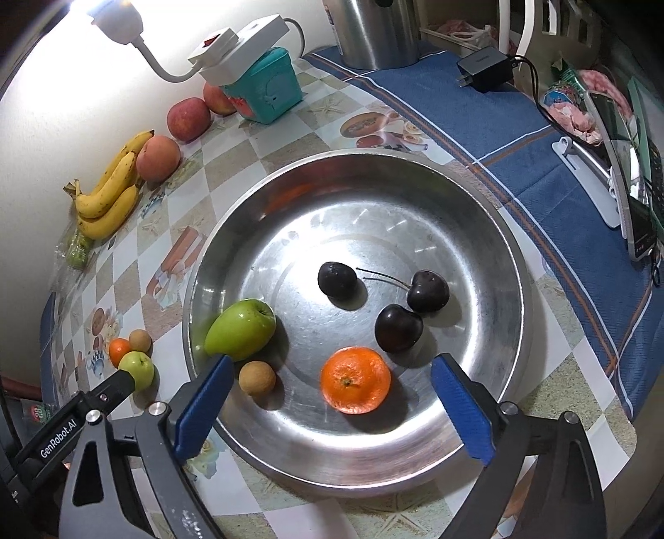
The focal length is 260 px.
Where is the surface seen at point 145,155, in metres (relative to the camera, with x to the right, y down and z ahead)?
(-0.263, -0.184, 0.255)

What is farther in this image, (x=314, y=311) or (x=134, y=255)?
(x=134, y=255)

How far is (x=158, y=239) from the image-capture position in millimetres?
258

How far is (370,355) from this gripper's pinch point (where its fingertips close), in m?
0.02

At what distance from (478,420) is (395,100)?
1.014 ft

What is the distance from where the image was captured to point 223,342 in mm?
157

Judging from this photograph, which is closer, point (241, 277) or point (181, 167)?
point (241, 277)

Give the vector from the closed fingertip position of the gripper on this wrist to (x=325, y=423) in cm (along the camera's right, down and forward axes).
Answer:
(-0.5, 5.7, 2.5)

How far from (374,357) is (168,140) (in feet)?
1.25

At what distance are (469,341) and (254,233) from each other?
182 mm

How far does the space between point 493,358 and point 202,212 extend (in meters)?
0.29

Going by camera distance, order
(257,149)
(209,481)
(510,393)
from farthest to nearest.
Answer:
(257,149), (209,481), (510,393)

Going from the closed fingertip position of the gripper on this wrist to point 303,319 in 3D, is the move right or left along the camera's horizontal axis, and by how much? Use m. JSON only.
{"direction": "left", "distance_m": 0.021}

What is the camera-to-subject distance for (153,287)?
237 mm

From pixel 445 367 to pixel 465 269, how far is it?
0.09m

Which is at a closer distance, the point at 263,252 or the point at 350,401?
the point at 350,401

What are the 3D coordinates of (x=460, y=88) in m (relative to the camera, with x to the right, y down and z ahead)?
(0.166, -0.251, 0.219)

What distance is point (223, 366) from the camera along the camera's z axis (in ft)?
0.32

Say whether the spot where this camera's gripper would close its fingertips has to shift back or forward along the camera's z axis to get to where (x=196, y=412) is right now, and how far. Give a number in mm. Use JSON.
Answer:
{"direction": "back", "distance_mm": 60}

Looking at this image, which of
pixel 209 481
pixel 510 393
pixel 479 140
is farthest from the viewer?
pixel 479 140

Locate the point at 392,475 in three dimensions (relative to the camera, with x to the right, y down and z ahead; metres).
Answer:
(0.035, 0.106, 0.110)

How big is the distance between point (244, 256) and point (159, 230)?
163 millimetres

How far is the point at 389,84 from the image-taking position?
0.24m

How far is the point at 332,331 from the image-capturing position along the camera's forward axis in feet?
0.57

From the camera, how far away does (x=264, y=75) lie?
0.21m

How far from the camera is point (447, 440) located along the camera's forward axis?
0.11m

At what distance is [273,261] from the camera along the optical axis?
0.20 meters
